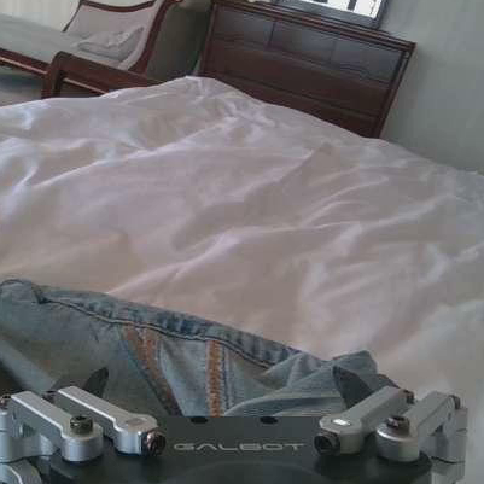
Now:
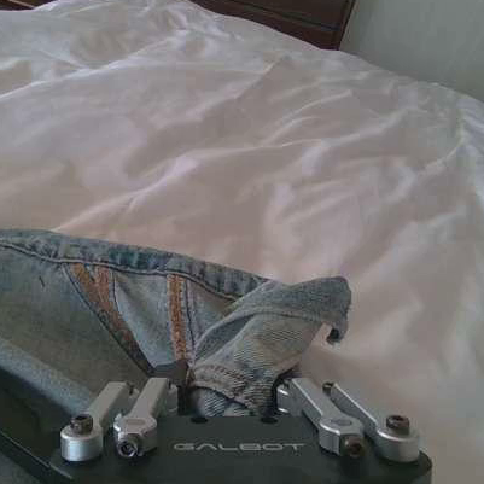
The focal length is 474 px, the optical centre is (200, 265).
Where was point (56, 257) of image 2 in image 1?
[110, 318]
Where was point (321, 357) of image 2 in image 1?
hidden
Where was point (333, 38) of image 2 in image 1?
[374, 125]
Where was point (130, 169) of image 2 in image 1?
[178, 242]
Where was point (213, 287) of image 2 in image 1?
[248, 355]
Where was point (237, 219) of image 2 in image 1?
[273, 293]
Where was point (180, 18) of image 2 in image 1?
[230, 106]
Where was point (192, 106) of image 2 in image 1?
[237, 188]
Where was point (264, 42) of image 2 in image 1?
[307, 130]
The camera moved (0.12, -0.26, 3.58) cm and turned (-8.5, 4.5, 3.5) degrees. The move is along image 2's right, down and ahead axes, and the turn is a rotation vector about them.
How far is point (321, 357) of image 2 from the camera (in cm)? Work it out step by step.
Match in image 1: hidden, so can't triangulate
Estimated depth ~ 31.9 cm
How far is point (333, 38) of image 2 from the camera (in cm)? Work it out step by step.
Match in image 1: (374, 125)
Lens distortion: small
Corrected for the turn = (374, 125) rotated by (8.5, -4.5, -3.5) degrees = (330, 39)
Disparity in x = 330 - 333 = -3 px, too small to triangulate
Estimated depth ~ 250.3 cm
